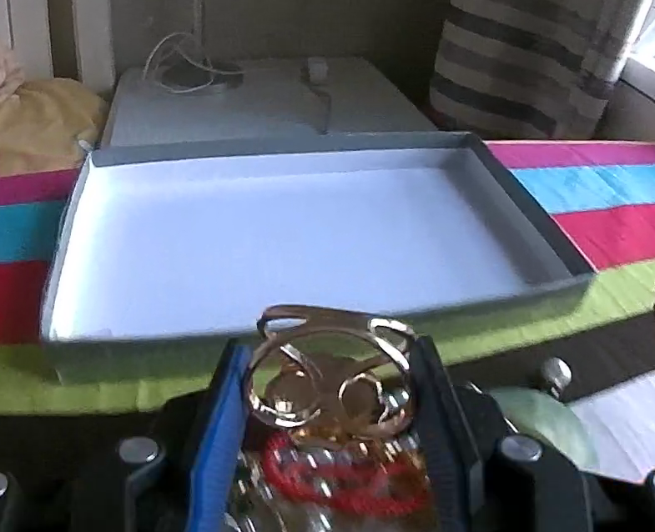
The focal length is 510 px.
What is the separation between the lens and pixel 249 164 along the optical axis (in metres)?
0.360

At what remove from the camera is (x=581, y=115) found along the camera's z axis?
63.0cm

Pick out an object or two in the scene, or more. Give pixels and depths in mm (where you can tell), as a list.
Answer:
- grey tray (67, 254): 258 mm
- gold openwork bangle (330, 375)
- white nightstand (250, 96): 826 mm

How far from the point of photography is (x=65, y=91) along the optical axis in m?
0.790

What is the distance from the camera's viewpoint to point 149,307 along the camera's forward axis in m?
0.266

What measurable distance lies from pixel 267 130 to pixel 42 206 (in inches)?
17.83

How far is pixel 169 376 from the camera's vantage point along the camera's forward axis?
0.765ft

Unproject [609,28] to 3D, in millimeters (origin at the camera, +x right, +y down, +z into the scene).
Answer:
(370, -303, 546)

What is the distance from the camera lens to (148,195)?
338 mm

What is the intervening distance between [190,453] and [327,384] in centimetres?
4.7

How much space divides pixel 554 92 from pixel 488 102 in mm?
115

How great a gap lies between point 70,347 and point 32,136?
0.629 metres

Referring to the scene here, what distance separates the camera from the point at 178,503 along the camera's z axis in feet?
0.224

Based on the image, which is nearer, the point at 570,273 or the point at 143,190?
the point at 570,273

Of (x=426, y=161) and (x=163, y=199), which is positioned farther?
(x=426, y=161)

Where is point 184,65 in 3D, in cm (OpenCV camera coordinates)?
(-27.3, -37.8, 90.1)

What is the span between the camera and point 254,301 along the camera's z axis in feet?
0.908

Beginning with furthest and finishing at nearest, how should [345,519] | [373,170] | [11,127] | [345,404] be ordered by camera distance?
[11,127] → [373,170] → [345,519] → [345,404]
